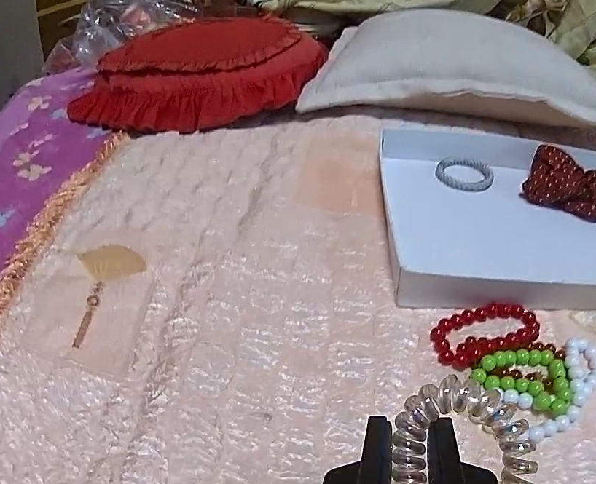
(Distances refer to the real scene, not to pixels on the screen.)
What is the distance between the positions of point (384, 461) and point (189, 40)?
23.27 inches

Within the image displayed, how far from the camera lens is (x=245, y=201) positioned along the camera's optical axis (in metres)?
0.390

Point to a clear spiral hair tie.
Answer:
(471,433)

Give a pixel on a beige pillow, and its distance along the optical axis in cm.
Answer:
(463, 69), 47.0 cm

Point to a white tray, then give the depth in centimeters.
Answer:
[485, 280], 26.2 centimeters

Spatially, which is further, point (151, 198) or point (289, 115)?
point (289, 115)

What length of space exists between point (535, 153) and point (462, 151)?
0.074 meters

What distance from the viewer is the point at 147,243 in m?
0.356

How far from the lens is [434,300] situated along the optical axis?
0.278m

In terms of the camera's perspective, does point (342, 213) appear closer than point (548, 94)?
Yes

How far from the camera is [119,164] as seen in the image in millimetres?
470

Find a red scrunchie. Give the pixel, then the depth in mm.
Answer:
(569, 187), 347 mm

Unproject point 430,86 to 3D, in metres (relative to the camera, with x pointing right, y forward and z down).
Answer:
(0.141, 0.478, -0.182)

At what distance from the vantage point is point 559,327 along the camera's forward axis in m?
0.264

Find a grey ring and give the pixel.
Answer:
[465,172]

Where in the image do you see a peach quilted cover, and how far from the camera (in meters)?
(194, 360), 0.261 meters

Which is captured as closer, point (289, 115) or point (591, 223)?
point (591, 223)

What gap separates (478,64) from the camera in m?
0.467

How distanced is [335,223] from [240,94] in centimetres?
22.7

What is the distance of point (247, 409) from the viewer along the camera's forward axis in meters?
0.234

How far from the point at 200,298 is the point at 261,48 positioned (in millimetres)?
351

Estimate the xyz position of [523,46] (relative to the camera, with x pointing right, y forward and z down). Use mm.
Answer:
(259, 475, -258)

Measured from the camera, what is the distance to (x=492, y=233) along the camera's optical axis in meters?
0.343
